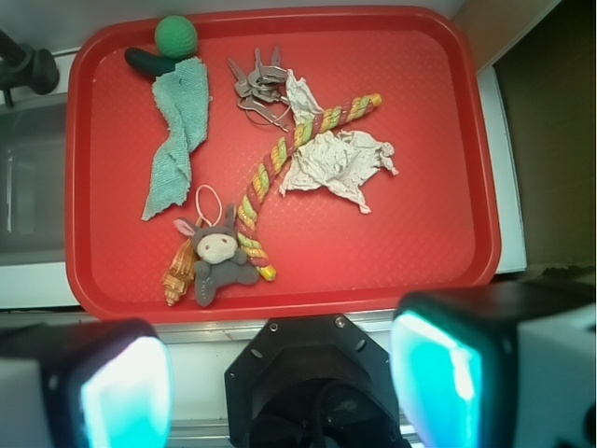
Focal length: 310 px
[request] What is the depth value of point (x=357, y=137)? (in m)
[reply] 0.293 metres.
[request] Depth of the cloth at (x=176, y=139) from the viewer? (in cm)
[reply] 28.2 centimetres.
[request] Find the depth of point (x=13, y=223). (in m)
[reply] 0.304 metres.
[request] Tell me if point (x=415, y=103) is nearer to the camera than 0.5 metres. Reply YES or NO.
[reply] YES.
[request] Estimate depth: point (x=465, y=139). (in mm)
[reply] 298 millimetres.
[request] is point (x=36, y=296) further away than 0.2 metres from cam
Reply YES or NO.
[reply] YES.
